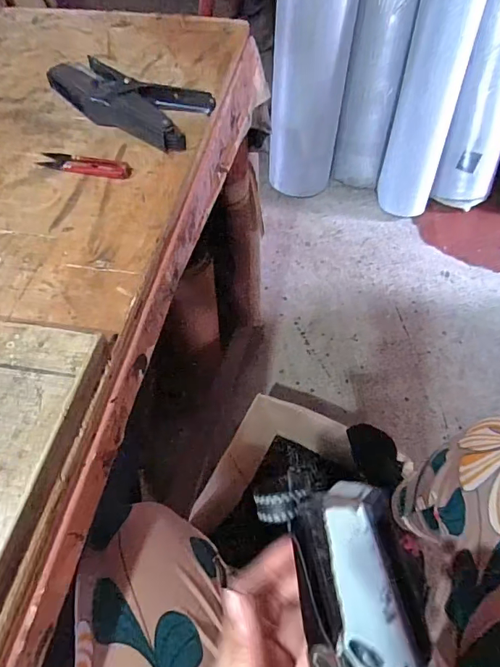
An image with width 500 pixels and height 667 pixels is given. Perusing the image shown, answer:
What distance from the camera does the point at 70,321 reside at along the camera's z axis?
0.339 meters

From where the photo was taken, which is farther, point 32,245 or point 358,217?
point 358,217

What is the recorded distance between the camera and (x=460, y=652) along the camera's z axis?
34.9 centimetres

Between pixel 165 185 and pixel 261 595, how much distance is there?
35.5cm

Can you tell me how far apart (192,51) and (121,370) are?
0.475 meters

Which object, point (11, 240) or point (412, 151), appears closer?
point (11, 240)

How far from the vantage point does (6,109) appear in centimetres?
52.3

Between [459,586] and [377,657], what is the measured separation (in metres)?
0.232

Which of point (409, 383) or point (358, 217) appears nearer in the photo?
point (409, 383)

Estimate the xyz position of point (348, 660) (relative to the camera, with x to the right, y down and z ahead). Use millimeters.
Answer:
(46, 152, 208)

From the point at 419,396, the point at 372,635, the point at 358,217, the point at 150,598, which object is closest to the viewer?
the point at 372,635

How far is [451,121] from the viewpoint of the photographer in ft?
4.664

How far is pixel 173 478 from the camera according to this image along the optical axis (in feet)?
3.000

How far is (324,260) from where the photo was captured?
147.2 centimetres

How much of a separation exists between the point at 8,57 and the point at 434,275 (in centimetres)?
125.3

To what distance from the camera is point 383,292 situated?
4.566 feet

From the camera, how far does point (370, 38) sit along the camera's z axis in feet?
4.414

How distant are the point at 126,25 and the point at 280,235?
97.3 centimetres

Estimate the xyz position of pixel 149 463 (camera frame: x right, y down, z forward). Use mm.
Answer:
(-195, 253, 869)

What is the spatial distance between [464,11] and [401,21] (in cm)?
17.5

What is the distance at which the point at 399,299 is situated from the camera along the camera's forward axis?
138.0cm

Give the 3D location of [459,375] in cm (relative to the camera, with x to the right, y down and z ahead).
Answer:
(57.3, 11.6, 122.0)

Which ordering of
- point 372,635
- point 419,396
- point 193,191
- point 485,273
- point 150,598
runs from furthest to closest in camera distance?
1. point 485,273
2. point 419,396
3. point 193,191
4. point 150,598
5. point 372,635
